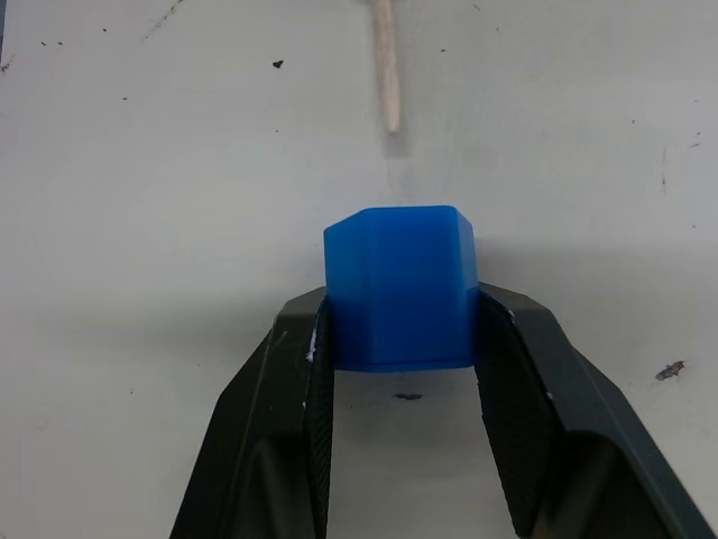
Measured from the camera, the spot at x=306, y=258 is 102 mm away.
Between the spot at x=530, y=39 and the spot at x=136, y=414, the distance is 130 mm.
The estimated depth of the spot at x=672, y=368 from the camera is 97 mm.
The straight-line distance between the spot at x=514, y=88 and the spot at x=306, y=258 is 66 mm.
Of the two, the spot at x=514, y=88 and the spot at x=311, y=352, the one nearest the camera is the spot at x=311, y=352.
